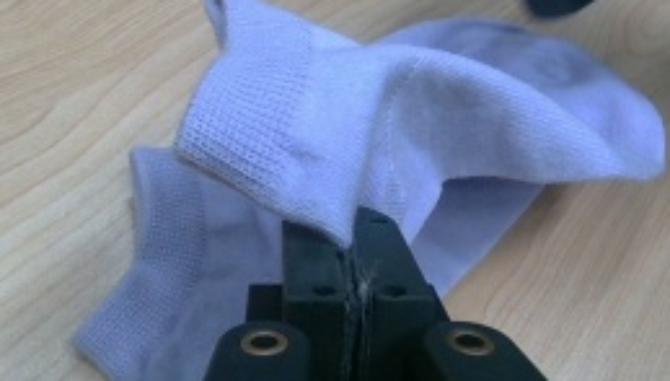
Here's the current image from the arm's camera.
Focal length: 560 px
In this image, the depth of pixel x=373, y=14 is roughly 10 inches.
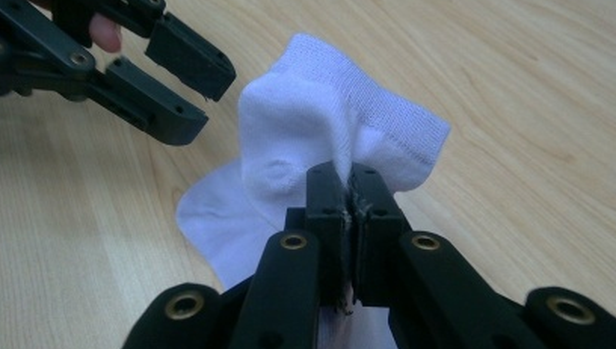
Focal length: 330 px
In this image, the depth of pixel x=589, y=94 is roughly 9 inches.
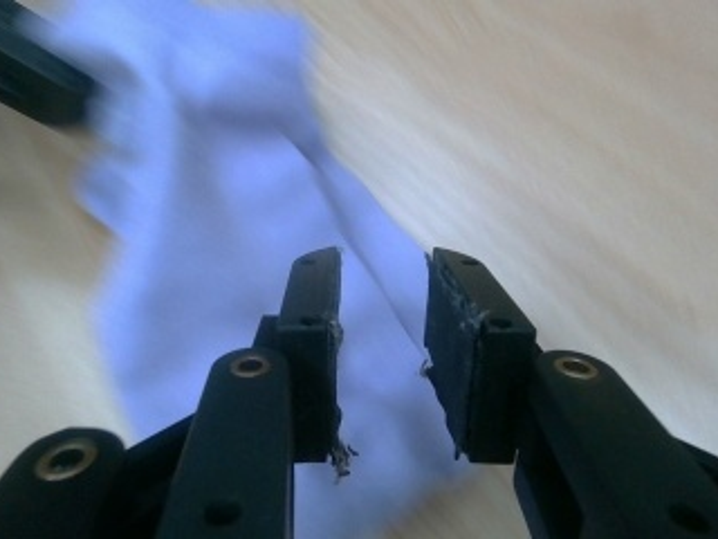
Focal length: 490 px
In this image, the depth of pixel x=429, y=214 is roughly 7 inches.
